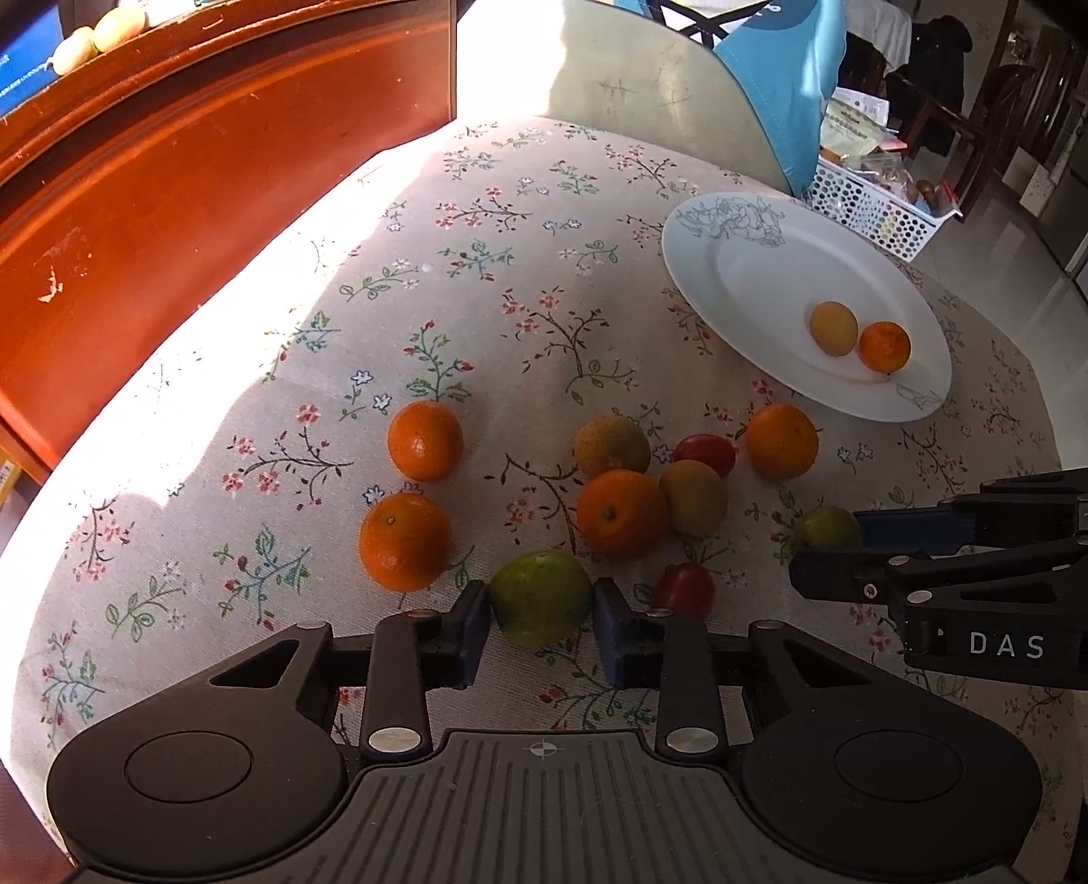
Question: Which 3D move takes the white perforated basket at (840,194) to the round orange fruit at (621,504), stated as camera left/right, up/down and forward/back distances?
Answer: left 697 mm, down 685 mm, back 786 mm

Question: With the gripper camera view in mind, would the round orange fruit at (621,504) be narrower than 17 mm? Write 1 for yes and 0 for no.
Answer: 0

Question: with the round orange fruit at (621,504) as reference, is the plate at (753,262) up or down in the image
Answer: up

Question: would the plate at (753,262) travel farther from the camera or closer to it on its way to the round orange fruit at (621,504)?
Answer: closer

